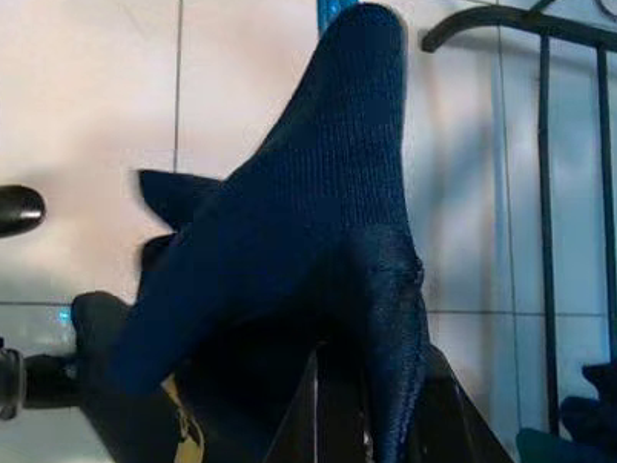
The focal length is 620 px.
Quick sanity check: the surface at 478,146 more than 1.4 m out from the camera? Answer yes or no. no
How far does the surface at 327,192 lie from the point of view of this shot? approx. 0.104 m
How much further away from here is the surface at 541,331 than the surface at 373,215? approx. 0.897 m
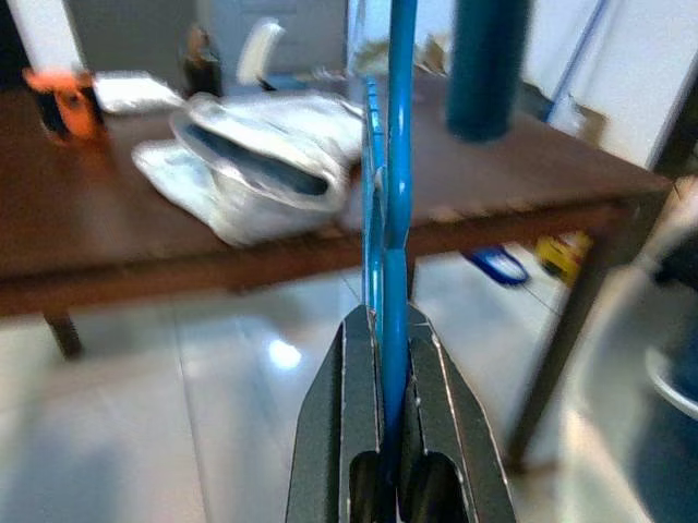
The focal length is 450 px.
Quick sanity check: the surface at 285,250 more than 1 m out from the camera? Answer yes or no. no
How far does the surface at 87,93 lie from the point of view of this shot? approx. 0.623 m
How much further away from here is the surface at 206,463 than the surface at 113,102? approx. 0.218 m
